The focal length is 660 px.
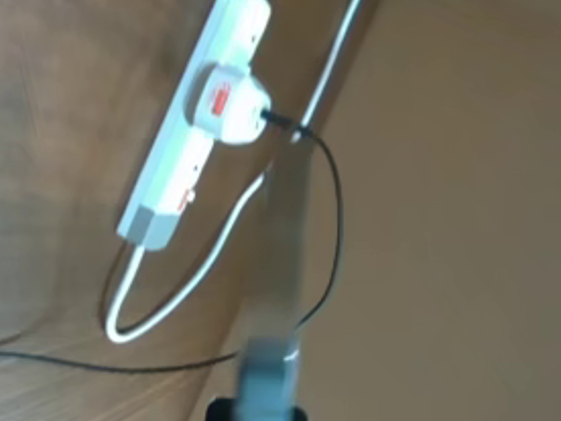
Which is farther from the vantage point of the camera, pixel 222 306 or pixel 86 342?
pixel 222 306

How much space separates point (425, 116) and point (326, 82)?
142 mm

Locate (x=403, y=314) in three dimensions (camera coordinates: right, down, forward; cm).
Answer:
(15.6, 13.2, 82.9)

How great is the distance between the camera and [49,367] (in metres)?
0.493

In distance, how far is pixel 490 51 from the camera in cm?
81.1

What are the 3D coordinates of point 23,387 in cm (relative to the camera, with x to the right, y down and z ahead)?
(-18.6, 12.8, 46.9)

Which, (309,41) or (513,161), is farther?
(513,161)

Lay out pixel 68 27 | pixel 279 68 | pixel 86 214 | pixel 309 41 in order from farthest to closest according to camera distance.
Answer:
1. pixel 309 41
2. pixel 279 68
3. pixel 86 214
4. pixel 68 27

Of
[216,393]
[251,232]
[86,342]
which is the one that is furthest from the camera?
[216,393]

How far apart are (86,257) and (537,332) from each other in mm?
562

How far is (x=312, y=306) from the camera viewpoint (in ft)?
2.821

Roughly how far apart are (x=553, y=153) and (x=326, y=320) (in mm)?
347

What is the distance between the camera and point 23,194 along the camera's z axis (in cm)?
37.3

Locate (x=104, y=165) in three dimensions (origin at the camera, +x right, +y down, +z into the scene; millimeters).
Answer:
(-116, -29, 437)

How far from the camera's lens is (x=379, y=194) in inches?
33.12

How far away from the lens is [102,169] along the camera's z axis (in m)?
0.437

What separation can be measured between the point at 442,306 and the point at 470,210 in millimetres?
123

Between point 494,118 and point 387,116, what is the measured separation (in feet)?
0.429

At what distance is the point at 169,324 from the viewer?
0.685 m

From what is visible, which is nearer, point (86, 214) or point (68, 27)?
point (68, 27)

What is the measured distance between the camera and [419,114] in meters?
0.831

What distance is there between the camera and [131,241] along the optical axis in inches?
19.55

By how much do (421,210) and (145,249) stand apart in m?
0.415
